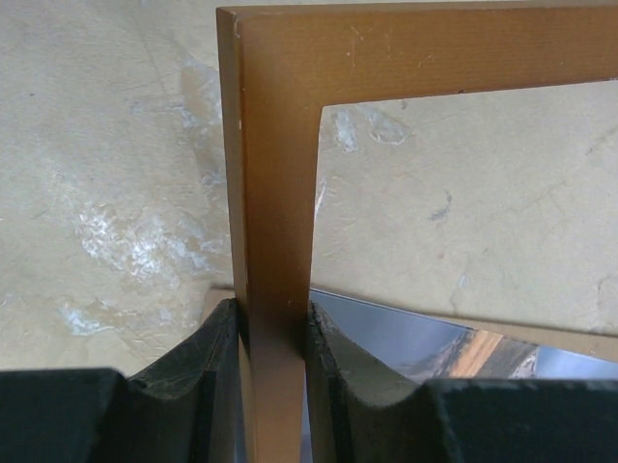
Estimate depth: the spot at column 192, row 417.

About 6.0 centimetres.

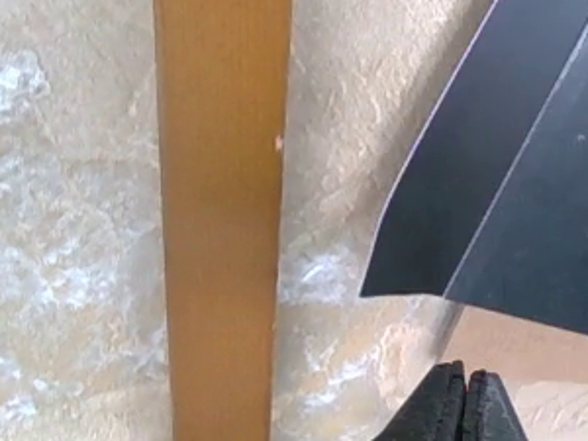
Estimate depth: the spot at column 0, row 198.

About 17.0 centimetres.

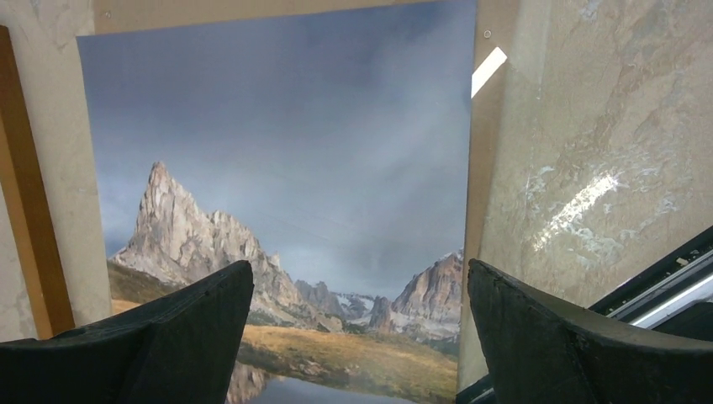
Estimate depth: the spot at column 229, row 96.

About 25.7 centimetres.

